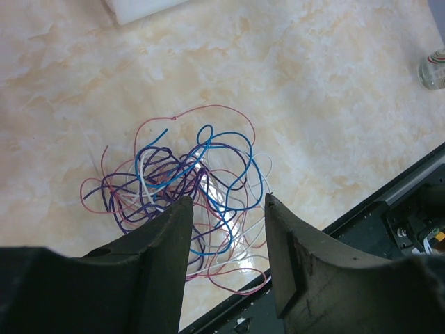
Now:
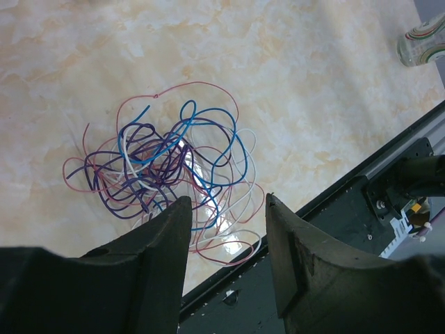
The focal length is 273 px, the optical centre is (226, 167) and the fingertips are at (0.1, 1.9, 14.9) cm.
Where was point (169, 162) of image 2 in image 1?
[184, 184]
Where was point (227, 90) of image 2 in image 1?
[244, 113]
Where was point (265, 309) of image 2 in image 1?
out of view
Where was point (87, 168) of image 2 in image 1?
[104, 188]
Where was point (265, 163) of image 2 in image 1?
[280, 187]
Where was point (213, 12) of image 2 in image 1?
[232, 37]
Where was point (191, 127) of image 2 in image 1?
[208, 150]
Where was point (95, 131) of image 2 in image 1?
[114, 151]
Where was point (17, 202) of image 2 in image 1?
[35, 220]
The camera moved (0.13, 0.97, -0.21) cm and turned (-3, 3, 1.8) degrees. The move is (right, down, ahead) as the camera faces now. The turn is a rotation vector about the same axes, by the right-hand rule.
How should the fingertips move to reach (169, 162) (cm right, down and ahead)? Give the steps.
In image 1: (184, 184)
Lens distortion: small
Without the rotation = (184, 184) rotated by (3, -3, -1.8) degrees = (170, 171)
Shift in y = 171 - 162 = 9 px, too small to triangulate
Estimated depth ≈ 27.2 cm
Right of the camera = (x - centre x) * depth / focal length = (169 - 226) * 27.2 / 273 = -5.7 cm
Down from the camera = (y - centre y) * depth / focal length = (162 - 167) * 27.2 / 273 = -0.5 cm
From the fingertips = (right, down, depth) - fingertips = (-5.7, -0.5, 27.2) - (0.1, 1.9, 14.9) = (-5.8, -2.4, 12.3) cm
Would closing now pinch that exact spot? no
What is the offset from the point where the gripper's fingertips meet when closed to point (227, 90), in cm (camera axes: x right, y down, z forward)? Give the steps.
In image 1: (244, 113)
Lens distortion: small
Without the rotation = (244, 113) rotated by (3, -3, -1.8) degrees = (228, 98)
Shift in y = 98 - 90 = 8 px, too small to triangulate
Estimated depth ≈ 31.9 cm
Right of the camera = (x - centre x) * depth / focal length = (227 - 226) * 31.9 / 273 = 0.1 cm
Down from the camera = (y - centre y) * depth / focal length = (90 - 167) * 31.9 / 273 = -9.0 cm
From the fingertips = (right, down, depth) - fingertips = (0.1, -9.0, 31.9) - (0.1, 1.9, 14.9) = (0.0, -10.9, 17.0) cm
Would closing now pinch that exact spot? no
